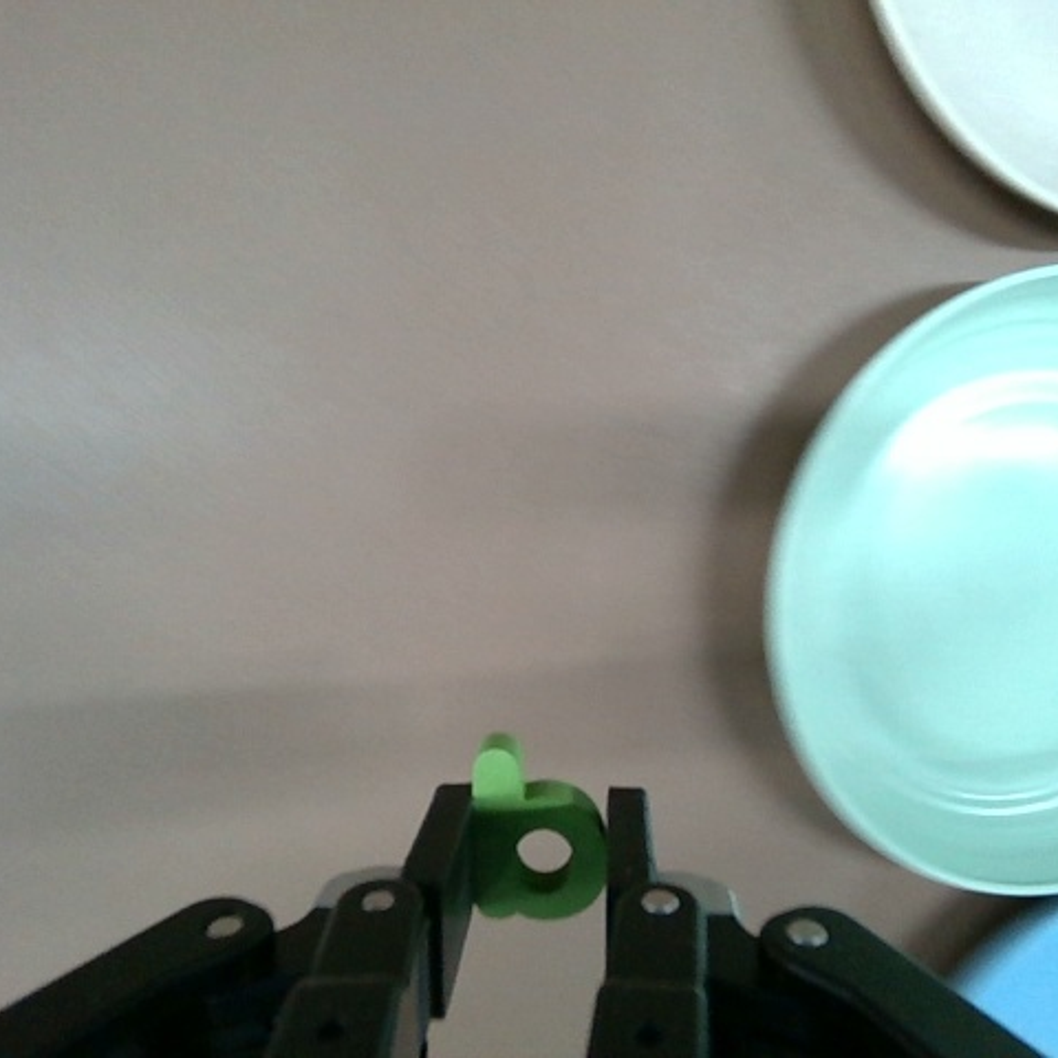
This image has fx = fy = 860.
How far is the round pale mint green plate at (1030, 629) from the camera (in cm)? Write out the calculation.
Real size ≈ 19.4 cm
Edge pixels: (1029, 272), (1029, 893)
Size in pixels = 893 − 272 = 621 px
Distance from the camera = focal length × real size / size in pixels = 860 × 19.4 / 621 = 26.9 cm
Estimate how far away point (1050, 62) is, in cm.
26.3
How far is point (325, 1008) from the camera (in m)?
0.088
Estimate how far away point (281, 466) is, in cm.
24.5
